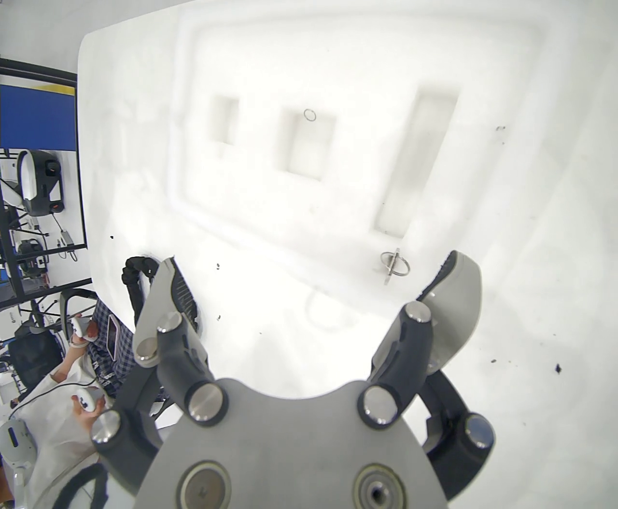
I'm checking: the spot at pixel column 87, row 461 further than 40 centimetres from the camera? yep
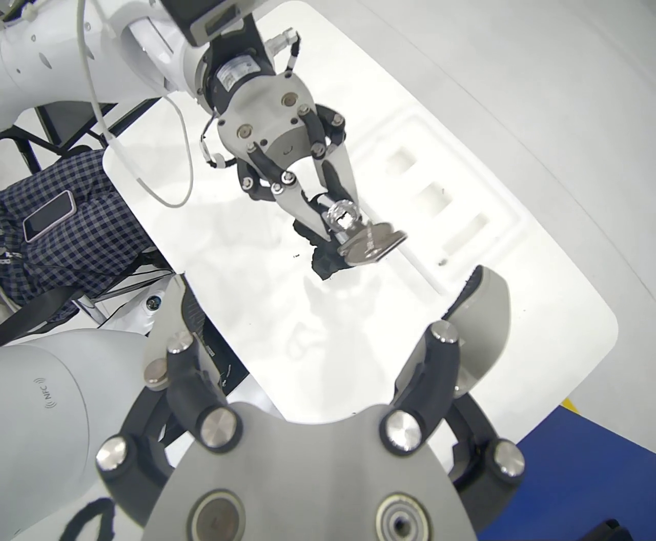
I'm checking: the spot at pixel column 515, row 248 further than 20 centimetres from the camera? yep
